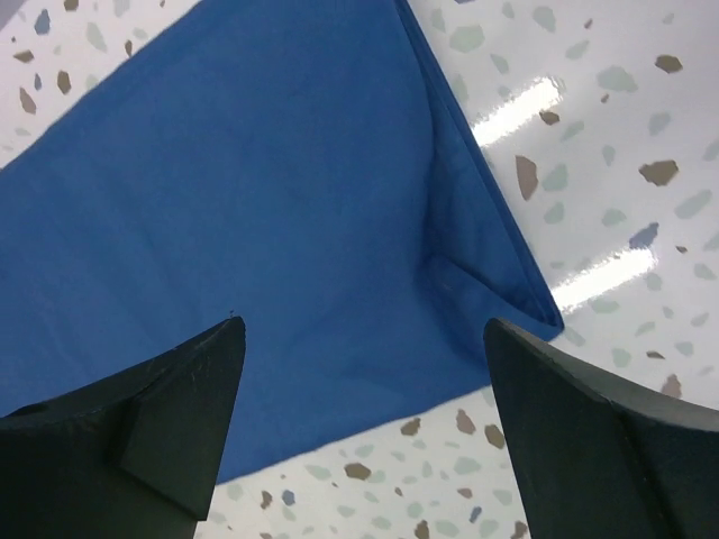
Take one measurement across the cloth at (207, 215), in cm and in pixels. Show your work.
True size ≈ 31.6 cm
Opposite edges: (132, 59), (319, 445)
Apparent size = √((319 − 132)² + (445 − 59)²) = 429 px
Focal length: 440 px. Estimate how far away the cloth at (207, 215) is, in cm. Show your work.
Distance = focal length × true size ÷ apparent size = 440 × 31.6 ÷ 429 = 32.4 cm
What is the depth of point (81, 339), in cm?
38.0
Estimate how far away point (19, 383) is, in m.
0.408
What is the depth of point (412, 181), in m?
0.285
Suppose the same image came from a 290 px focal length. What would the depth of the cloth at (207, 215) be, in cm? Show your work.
Distance = focal length × true size ÷ apparent size = 290 × 31.6 ÷ 429 = 21.4 cm
